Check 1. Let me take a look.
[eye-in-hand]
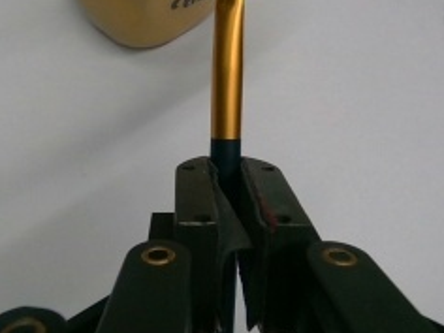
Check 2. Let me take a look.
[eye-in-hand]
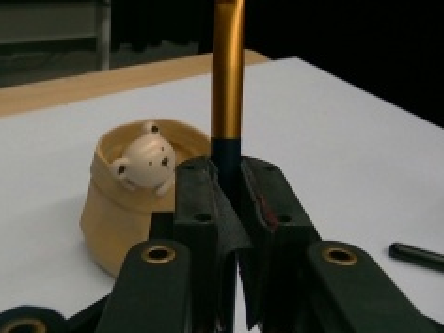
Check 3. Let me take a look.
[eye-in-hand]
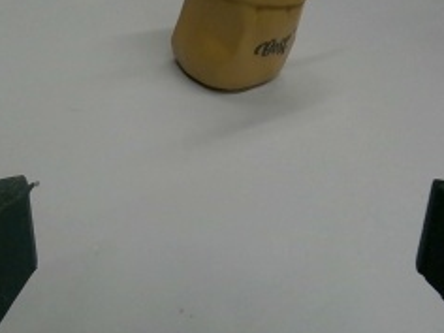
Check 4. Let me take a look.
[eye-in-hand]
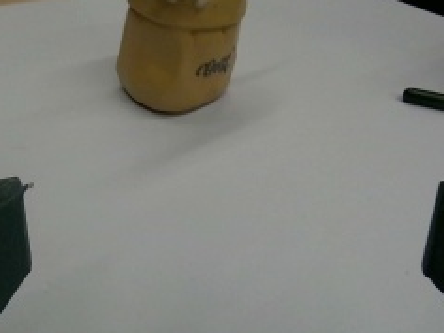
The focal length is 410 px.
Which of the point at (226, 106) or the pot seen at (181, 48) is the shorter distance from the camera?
The pot seen at (181, 48).
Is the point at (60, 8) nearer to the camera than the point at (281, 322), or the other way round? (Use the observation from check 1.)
The point at (281, 322).
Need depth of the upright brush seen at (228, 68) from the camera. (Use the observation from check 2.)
0.110 m.
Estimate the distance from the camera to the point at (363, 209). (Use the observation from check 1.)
0.208 m.
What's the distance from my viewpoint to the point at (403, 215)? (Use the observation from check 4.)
0.241 m.
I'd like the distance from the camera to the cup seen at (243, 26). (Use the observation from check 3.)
0.246 m.
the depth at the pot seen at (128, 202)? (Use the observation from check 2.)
0.219 m.
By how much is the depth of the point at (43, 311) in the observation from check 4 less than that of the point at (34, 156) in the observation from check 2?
0.182 m.
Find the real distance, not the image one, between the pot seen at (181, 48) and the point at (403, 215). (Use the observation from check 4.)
0.162 m.
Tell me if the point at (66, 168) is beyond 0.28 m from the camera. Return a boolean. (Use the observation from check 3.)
False
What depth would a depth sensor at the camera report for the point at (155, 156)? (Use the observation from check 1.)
0.191 m.
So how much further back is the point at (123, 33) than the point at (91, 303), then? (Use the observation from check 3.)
0.161 m.
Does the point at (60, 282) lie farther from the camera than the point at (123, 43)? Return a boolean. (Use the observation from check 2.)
False
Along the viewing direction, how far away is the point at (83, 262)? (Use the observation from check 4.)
0.176 m.
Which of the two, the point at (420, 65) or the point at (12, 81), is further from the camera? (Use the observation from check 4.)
The point at (420, 65).
